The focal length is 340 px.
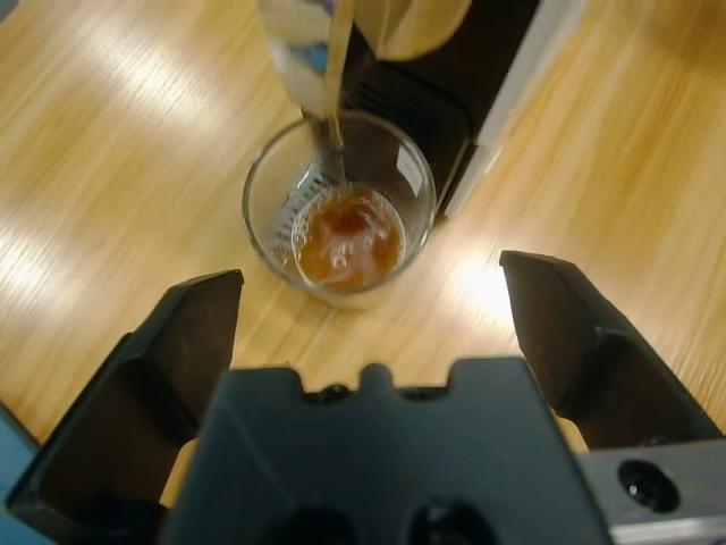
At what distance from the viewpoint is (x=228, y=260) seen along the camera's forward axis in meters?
0.231

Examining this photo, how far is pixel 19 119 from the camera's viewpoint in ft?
0.813

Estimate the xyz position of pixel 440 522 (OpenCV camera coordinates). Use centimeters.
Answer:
(0.9, 2.8, 4.1)

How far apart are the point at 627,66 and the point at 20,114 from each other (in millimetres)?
472

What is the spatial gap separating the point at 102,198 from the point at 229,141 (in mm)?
99

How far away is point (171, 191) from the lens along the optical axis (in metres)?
0.239

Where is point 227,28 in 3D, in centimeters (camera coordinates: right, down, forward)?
(-11.2, -20.7, 25.9)

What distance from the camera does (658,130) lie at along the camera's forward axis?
0.805 feet

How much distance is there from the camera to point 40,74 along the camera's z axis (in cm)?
25.4

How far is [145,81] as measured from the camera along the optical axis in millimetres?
252

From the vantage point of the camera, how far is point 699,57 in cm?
25.6

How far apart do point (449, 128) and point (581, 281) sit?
7.2 cm

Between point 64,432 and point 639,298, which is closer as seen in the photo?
point 64,432

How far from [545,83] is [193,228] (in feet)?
0.915

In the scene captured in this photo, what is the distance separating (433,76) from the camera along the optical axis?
0.339 feet

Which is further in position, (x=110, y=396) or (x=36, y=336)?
(x=36, y=336)

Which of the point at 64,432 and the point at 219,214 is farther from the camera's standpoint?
the point at 219,214

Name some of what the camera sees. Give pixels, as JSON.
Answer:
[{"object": "coffee", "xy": [343, 237]}]
